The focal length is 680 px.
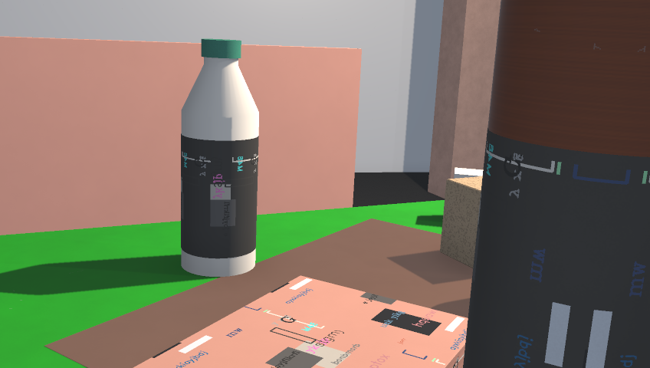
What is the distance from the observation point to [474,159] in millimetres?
3663

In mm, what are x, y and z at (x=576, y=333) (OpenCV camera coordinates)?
(93, 55, 252)

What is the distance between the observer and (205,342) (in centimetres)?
36.9

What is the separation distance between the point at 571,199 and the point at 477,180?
354 millimetres

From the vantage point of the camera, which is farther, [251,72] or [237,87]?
[251,72]

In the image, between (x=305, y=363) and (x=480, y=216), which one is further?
(x=305, y=363)

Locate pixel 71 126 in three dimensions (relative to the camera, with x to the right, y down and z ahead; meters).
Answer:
(-0.320, -0.072, 0.858)

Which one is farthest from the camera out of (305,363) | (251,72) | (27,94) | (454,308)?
(251,72)

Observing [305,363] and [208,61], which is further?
[208,61]

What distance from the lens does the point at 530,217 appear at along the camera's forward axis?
25.5 cm

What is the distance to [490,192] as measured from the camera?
27.5 cm

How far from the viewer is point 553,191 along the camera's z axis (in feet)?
0.81

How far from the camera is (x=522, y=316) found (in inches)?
10.34

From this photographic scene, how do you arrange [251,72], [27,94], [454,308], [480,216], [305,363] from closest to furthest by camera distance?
[480,216] → [305,363] → [454,308] → [27,94] → [251,72]

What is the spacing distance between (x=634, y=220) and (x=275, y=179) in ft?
2.55

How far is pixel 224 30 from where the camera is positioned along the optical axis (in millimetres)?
3865

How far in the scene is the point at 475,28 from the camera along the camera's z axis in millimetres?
3475

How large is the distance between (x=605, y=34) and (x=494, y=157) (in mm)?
64

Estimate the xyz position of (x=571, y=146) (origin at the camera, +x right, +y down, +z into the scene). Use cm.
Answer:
(8.7, -1.3, 24.1)

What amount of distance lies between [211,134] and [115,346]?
0.554 feet

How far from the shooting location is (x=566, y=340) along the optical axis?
25.4 cm

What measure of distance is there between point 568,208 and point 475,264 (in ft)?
0.19

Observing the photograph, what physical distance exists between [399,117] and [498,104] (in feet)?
13.15
